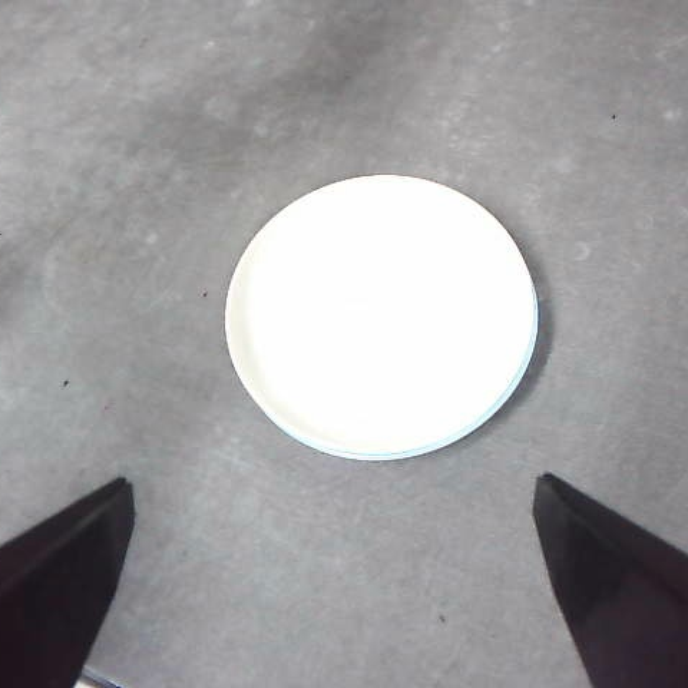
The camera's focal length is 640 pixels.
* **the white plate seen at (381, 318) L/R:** Right.
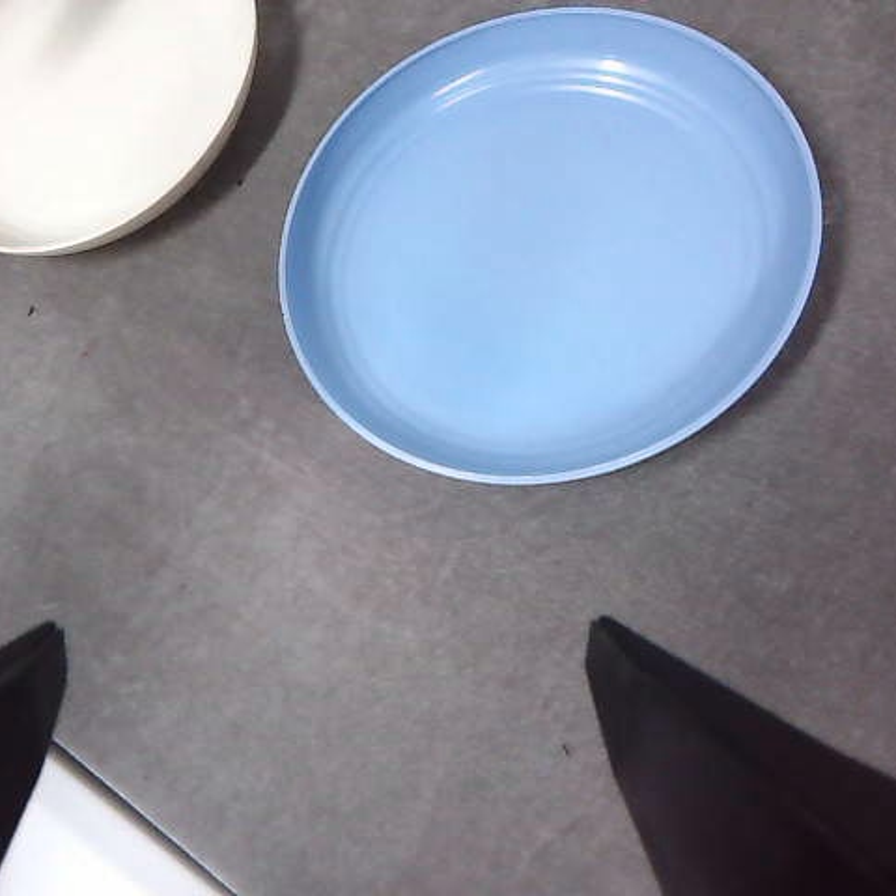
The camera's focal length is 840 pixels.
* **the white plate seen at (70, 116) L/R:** Left.
